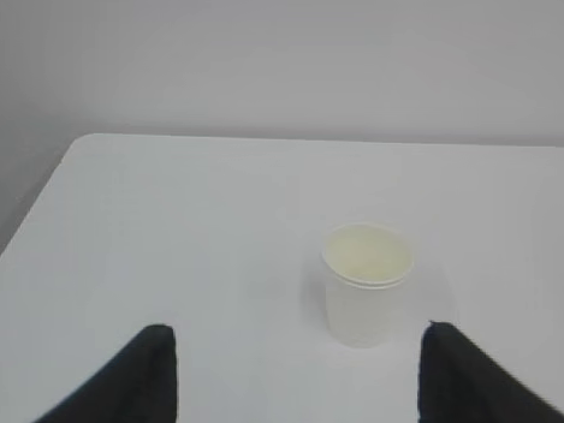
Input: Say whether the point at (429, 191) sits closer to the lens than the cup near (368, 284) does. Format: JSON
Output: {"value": false}
